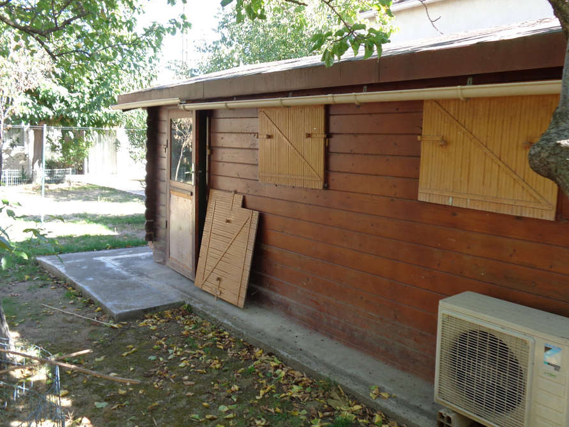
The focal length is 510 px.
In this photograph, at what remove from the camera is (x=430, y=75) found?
11.9 feet

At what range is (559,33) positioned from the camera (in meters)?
2.91

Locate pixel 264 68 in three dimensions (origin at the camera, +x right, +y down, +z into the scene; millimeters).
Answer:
(-236, -1755, 6115)

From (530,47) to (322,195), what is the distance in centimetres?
257

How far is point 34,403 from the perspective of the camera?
13.5 feet

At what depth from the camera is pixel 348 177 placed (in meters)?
4.88

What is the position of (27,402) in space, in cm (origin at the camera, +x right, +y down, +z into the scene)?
(-205, 150, 414)

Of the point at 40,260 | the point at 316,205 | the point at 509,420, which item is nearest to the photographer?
the point at 509,420

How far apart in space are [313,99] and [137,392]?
306cm

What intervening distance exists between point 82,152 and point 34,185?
226cm

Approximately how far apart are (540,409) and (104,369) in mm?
3649

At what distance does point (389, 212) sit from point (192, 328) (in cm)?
272

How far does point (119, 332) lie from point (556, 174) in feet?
16.5

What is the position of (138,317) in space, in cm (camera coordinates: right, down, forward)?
(-173, 123, 610)

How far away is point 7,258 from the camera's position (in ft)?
9.15

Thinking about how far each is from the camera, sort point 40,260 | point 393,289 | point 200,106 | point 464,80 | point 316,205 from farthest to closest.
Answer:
point 40,260, point 200,106, point 316,205, point 393,289, point 464,80

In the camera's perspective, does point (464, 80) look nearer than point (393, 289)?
Yes

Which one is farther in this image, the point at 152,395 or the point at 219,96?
the point at 219,96

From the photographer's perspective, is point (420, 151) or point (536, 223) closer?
point (536, 223)

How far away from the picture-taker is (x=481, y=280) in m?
3.81

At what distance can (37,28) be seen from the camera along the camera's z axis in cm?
660

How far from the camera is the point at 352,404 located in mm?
4078

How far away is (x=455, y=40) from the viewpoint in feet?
13.1
